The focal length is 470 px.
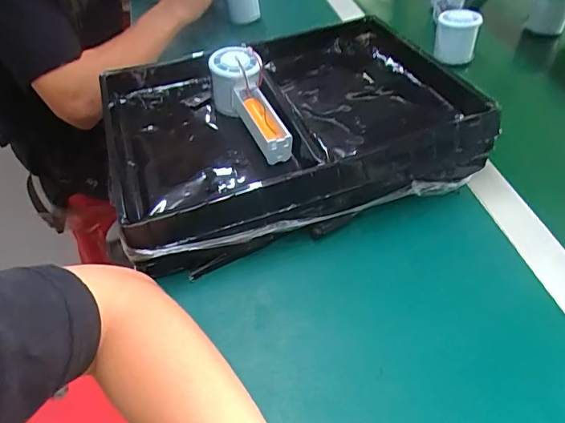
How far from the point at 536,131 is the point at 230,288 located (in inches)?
54.94

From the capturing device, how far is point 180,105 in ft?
1.797

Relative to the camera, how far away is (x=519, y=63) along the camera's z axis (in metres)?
0.780

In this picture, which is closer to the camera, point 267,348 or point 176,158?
point 267,348

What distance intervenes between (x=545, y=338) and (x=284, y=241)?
0.233 meters

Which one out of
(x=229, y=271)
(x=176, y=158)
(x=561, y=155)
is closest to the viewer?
(x=229, y=271)

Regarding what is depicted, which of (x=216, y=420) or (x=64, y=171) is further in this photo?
(x=64, y=171)

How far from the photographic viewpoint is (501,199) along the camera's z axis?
0.466 metres

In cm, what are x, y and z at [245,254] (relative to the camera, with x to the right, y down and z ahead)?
(-3.5, 4.0, 43.6)

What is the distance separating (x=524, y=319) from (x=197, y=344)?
0.893 feet

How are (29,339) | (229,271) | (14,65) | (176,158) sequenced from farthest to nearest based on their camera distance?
(14,65)
(176,158)
(229,271)
(29,339)

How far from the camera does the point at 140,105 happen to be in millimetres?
594

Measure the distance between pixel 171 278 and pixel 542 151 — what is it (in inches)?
58.49

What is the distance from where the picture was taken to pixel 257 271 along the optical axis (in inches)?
16.74

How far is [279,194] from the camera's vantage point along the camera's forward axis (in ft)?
1.364

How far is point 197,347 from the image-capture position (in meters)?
0.317

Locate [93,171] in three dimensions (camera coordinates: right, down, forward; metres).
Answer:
(-0.359, -0.077, 0.884)

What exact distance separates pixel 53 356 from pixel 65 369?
0.044 feet

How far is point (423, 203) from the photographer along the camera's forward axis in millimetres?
472

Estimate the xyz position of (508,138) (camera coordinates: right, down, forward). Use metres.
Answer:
(0.758, -0.246, 1.563)

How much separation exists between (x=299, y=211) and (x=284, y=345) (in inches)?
4.82

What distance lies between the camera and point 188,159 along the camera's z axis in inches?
19.93

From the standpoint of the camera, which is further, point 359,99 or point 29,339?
point 359,99
